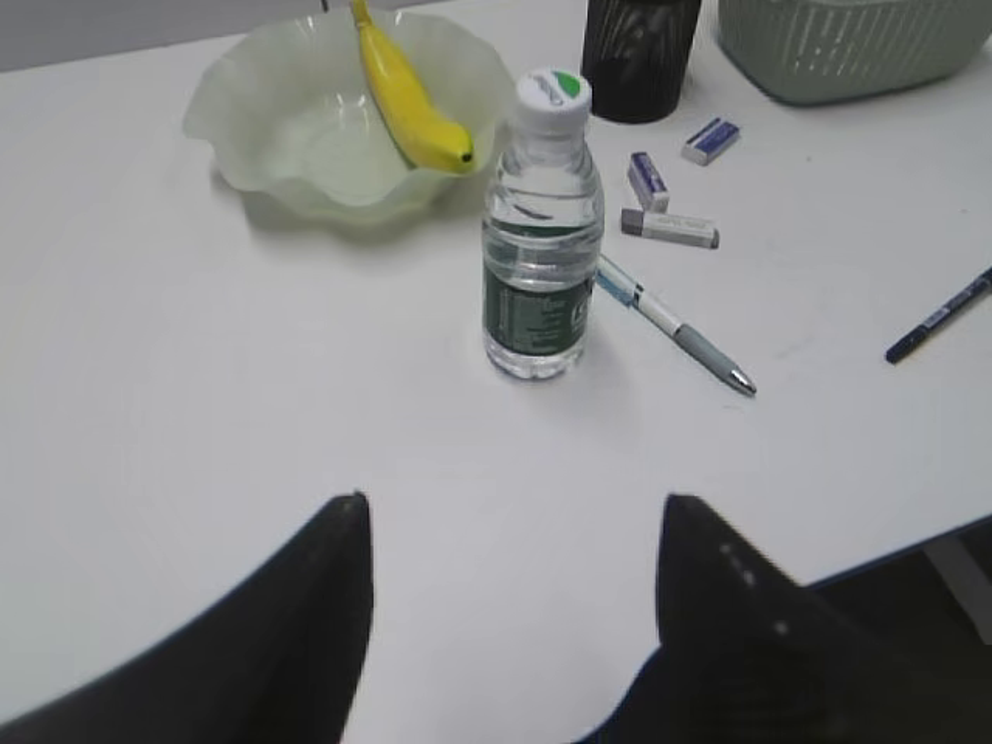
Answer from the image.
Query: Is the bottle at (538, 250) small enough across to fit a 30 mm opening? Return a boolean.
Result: false
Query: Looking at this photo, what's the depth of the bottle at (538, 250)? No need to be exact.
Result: 34 cm
